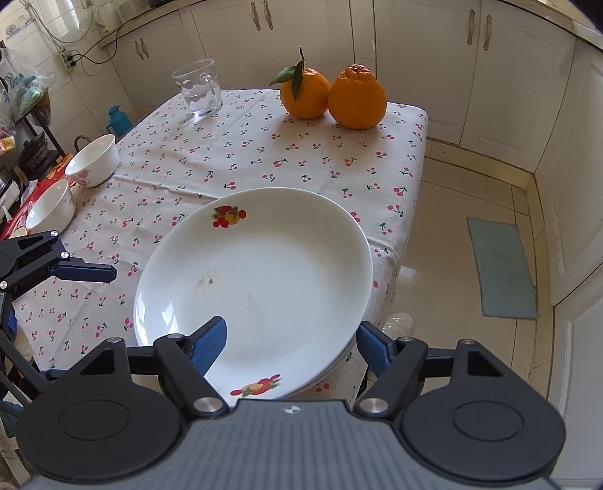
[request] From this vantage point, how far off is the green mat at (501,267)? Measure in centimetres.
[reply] 75.8
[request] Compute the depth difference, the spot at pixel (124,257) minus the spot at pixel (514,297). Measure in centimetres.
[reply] -40.4
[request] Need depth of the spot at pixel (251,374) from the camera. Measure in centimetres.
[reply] 16.0
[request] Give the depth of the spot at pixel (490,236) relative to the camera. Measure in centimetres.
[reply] 82.8
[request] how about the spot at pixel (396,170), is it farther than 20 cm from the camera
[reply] yep
